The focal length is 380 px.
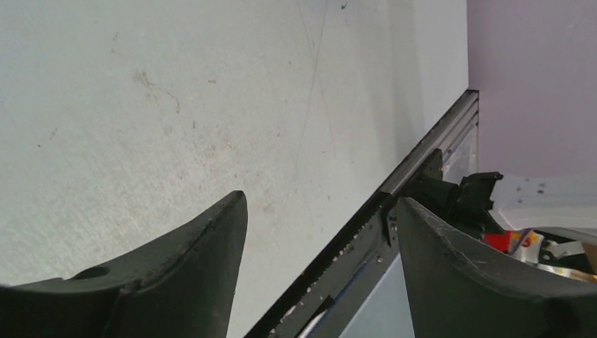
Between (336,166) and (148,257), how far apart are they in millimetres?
372

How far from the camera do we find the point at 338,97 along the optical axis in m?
0.43

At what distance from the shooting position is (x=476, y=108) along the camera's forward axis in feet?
2.56

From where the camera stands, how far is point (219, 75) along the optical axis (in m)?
0.31

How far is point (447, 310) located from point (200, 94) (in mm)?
256

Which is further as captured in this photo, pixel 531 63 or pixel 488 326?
pixel 531 63

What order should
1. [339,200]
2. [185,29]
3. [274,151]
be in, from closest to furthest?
[185,29] → [274,151] → [339,200]

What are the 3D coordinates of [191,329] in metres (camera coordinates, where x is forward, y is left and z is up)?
(0.091, 0.025, -0.037)

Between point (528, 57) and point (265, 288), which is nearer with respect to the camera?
point (265, 288)

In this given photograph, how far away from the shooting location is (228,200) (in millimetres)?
137

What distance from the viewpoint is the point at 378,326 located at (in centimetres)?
62.1

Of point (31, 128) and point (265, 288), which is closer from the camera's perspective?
point (31, 128)

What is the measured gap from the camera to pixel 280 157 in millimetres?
378

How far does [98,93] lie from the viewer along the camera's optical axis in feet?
0.80

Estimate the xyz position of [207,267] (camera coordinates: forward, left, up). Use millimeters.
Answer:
(102, 24, -26)

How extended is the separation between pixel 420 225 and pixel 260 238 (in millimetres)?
283

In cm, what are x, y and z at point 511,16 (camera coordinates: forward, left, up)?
(65.2, -38.8, 27.8)

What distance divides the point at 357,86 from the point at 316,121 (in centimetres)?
8.4

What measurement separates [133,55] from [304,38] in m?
0.17

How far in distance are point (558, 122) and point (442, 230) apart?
2.510 feet

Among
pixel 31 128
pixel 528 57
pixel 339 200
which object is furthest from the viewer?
pixel 528 57

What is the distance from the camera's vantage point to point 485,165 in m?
0.85

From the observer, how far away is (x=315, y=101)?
0.40 metres
